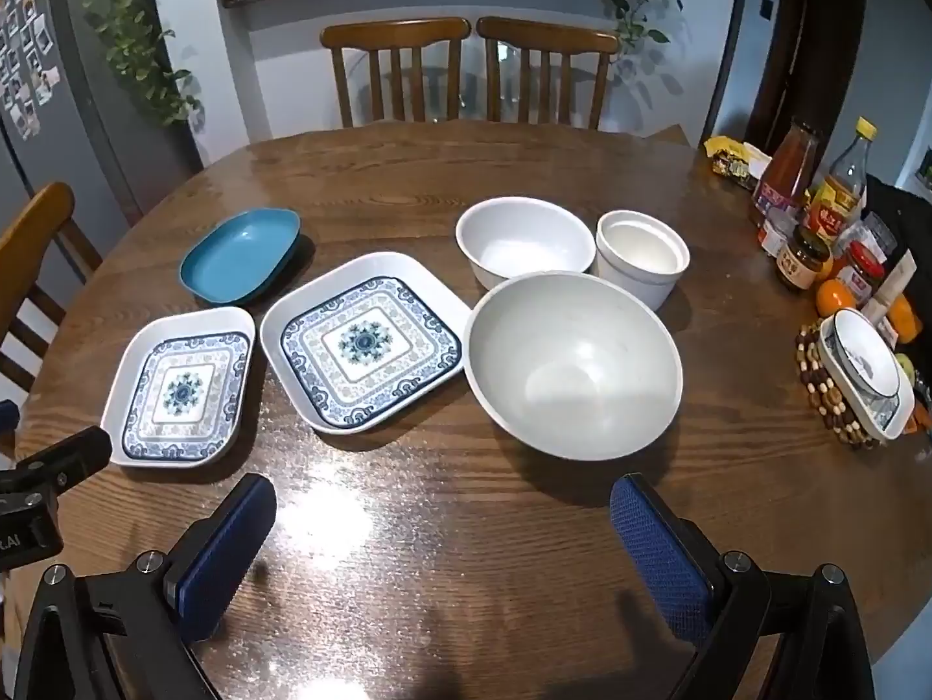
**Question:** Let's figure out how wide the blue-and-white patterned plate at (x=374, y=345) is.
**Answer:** I'd estimate 11.5 centimetres.

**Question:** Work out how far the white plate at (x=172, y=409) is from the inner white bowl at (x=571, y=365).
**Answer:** Approximately 30.8 centimetres.

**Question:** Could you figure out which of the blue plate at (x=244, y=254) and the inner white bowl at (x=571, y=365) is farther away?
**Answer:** I'd go with the blue plate.

